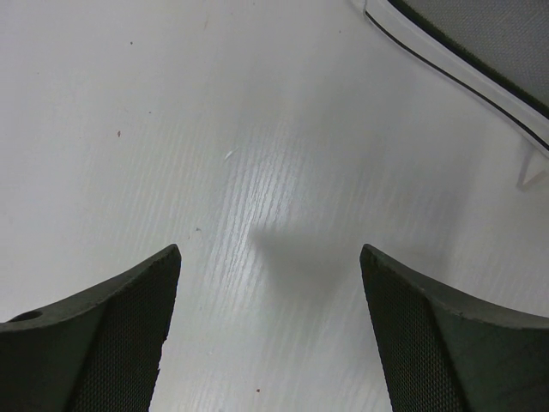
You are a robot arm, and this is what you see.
Question: Is distance camera to the point at (437, 154) smaller than 30 cm? Return a boolean.
Answer: true

Question: what depth is the point at (125, 134) at
Reply in plain English.
Answer: Around 21.3 cm.

Question: Check if the point at (417, 106) is closer to camera than the point at (182, 126). Return a boolean.
Answer: true

Question: Depth-wise, which is further back, the point at (510, 206) or the point at (427, 368)? Reply in plain English.
Answer: I think the point at (510, 206).

Question: Are the camera and the point at (123, 289) separated by more than 20 cm? Return a boolean.
Answer: false

